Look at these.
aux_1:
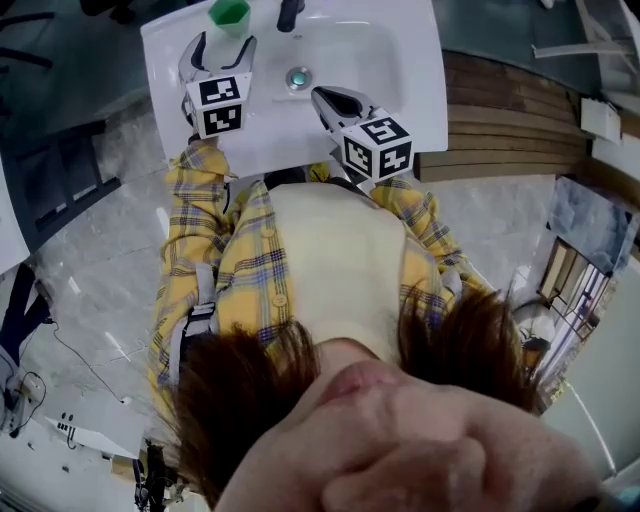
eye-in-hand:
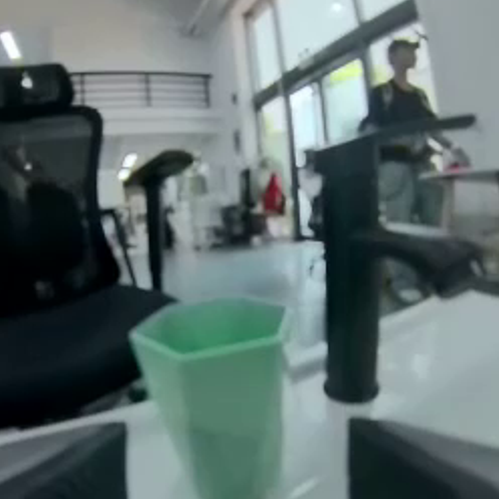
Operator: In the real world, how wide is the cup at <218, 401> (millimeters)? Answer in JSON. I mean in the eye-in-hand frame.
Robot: {"answer_mm": 53}
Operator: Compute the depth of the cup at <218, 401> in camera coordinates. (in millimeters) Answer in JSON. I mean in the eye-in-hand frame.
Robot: {"answer_mm": 109}
